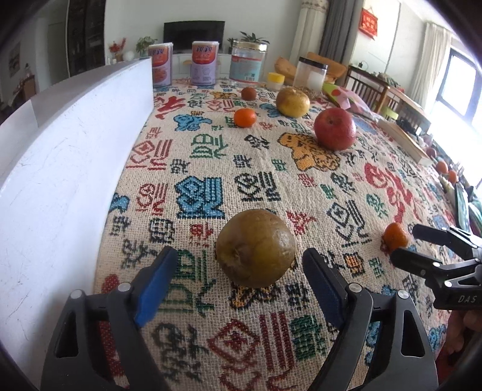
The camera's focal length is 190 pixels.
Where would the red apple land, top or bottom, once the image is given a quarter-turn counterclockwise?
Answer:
Top.
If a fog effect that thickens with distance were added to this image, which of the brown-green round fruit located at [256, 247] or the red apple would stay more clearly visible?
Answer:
The brown-green round fruit.
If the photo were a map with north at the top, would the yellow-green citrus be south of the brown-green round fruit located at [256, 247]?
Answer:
No.
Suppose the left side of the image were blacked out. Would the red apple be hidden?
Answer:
No.
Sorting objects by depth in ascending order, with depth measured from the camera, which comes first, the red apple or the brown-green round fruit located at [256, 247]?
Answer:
The brown-green round fruit.
